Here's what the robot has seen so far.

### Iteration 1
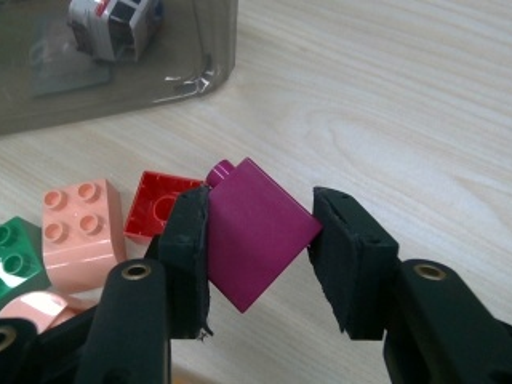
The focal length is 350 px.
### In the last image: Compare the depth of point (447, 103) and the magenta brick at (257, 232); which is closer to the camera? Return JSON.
{"result": "magenta brick at (257, 232)"}


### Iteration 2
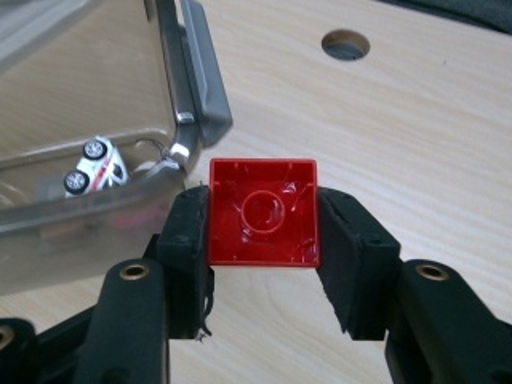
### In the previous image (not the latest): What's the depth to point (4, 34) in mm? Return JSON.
{"result_mm": 223}


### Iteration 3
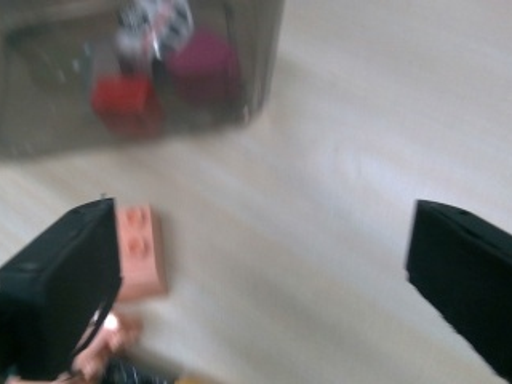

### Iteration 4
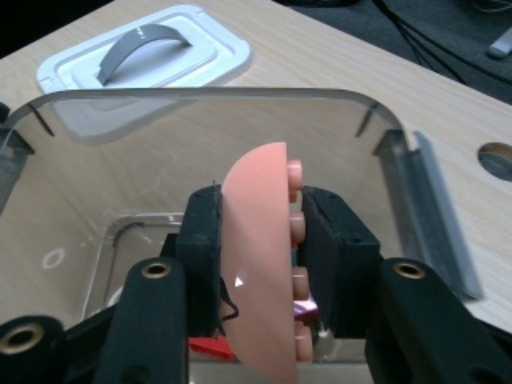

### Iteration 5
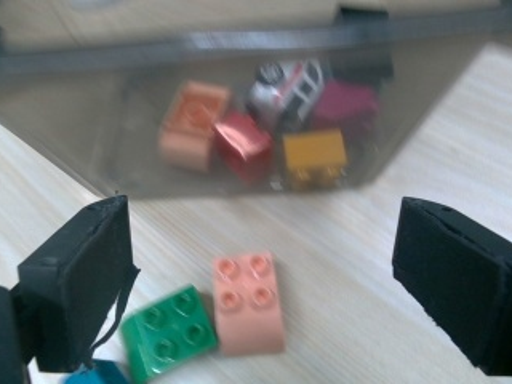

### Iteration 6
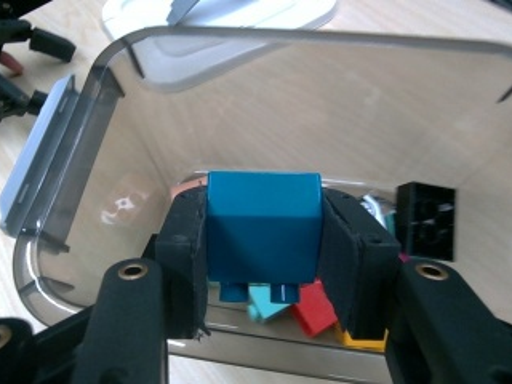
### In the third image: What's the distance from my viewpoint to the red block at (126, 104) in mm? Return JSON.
{"result_mm": 183}

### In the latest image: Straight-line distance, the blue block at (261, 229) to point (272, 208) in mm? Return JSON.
{"result_mm": 6}

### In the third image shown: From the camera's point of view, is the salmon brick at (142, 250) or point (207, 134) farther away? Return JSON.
{"result": "point (207, 134)"}

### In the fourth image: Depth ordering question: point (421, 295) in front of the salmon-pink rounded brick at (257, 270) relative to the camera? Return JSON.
{"result": true}

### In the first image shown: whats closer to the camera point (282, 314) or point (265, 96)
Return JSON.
{"result": "point (282, 314)"}

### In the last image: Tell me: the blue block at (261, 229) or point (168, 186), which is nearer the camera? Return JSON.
{"result": "blue block at (261, 229)"}

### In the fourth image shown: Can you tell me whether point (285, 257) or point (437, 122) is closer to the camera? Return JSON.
{"result": "point (285, 257)"}

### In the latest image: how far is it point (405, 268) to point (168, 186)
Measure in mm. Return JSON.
{"result_mm": 233}

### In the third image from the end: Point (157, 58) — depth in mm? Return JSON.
{"result_mm": 426}

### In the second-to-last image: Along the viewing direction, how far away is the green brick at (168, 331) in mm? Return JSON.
{"result_mm": 165}

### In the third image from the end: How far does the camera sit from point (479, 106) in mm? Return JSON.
{"result_mm": 403}

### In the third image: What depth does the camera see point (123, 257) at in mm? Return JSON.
{"result_mm": 172}

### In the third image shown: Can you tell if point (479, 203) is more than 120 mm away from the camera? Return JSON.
{"result": true}

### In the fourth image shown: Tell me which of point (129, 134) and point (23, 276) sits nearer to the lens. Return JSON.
{"result": "point (23, 276)"}

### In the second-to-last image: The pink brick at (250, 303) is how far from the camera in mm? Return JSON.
{"result_mm": 171}

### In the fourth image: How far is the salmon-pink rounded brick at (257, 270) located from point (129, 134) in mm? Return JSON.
{"result_mm": 187}

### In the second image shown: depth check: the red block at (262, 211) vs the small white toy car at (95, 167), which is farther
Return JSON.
{"result": "small white toy car"}

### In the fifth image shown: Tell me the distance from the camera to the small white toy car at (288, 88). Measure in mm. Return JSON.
{"result_mm": 129}

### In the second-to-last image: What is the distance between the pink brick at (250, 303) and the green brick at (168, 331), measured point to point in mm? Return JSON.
{"result_mm": 42}

